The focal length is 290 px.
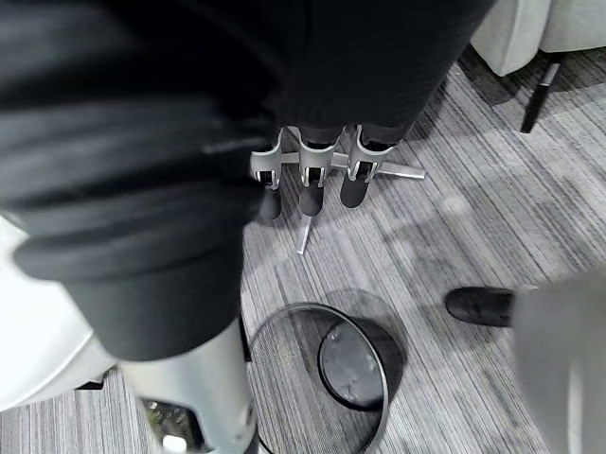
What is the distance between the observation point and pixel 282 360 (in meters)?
0.668

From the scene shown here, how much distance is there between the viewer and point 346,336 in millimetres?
595

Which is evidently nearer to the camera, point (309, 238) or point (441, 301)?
point (441, 301)

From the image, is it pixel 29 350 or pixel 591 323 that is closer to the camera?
pixel 591 323

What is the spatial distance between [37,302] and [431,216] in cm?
76.0

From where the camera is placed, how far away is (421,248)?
1.885ft

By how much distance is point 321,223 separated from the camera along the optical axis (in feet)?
2.280

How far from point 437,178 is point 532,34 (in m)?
0.264

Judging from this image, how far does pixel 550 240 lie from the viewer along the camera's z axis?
486mm

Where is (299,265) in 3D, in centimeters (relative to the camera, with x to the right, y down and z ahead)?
(1.2, 6.6, 70.1)

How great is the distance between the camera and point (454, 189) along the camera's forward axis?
56.9cm

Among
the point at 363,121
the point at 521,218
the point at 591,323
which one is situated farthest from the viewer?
the point at 521,218

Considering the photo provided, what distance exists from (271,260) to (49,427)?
1254 mm

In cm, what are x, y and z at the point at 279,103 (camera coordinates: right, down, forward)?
(-0.3, -3.0, 6.3)

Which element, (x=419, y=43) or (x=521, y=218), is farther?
(x=521, y=218)

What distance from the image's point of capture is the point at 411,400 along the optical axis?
525 mm

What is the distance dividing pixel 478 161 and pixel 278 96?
62.8 cm

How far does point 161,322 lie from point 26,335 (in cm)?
67.3

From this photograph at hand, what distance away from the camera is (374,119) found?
81 mm

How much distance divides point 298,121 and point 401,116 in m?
0.029

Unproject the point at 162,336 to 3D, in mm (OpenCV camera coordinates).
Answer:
(-28, 21, 61)

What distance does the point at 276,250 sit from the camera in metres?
0.747

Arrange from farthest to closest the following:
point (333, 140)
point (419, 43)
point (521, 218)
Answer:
point (521, 218) > point (333, 140) > point (419, 43)
